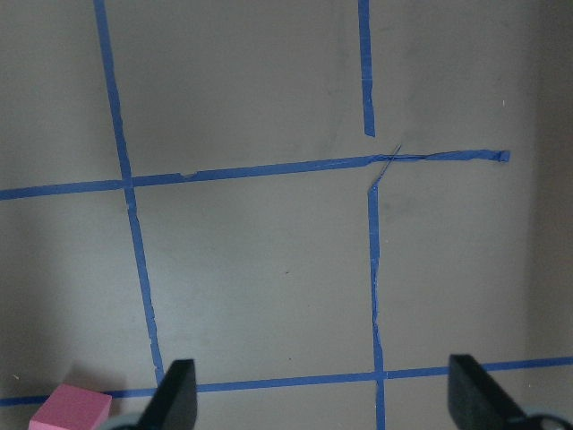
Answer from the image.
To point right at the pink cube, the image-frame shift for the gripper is down.
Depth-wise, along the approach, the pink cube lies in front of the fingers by 261 mm.
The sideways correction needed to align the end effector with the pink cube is 244 mm to the left.
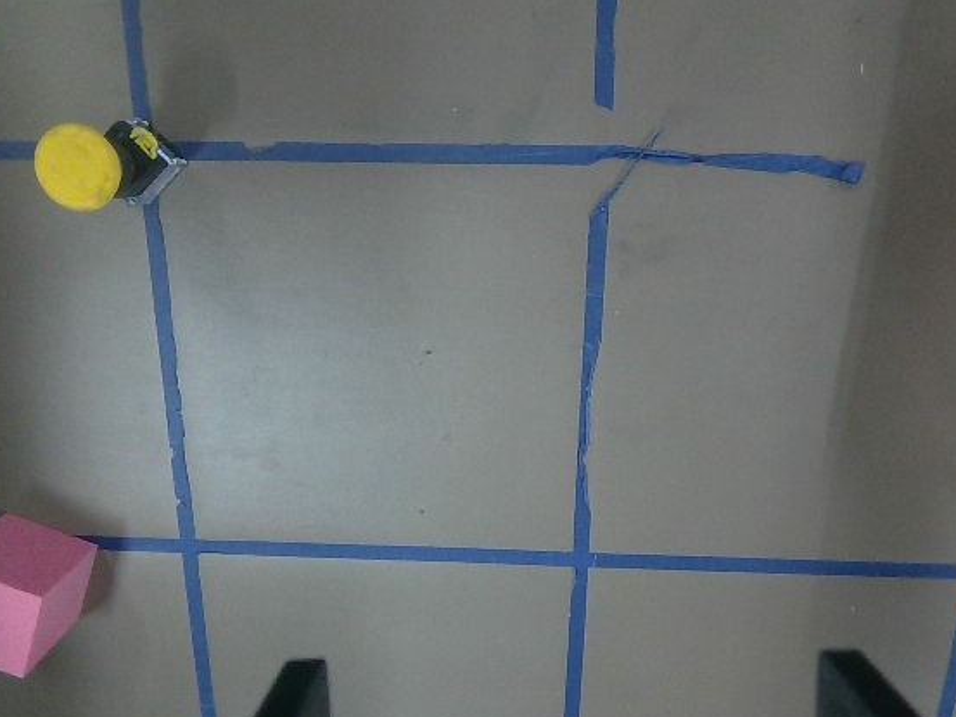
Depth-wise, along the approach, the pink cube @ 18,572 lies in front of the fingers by 289 mm.
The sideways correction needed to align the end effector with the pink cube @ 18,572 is 296 mm to the left.
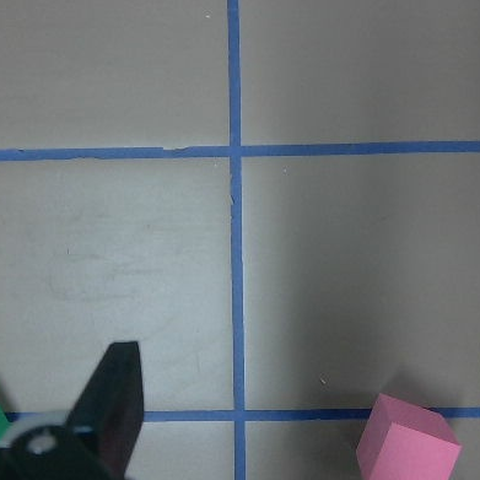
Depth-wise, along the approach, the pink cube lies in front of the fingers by 265 mm.
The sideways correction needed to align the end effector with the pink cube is 94 mm to the right.
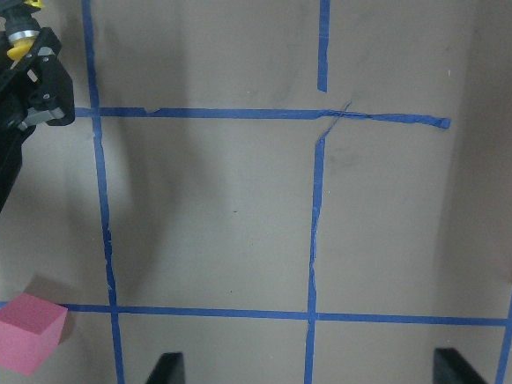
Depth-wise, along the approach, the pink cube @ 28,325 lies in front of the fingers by 288 mm.
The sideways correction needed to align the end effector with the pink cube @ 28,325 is 294 mm to the left.
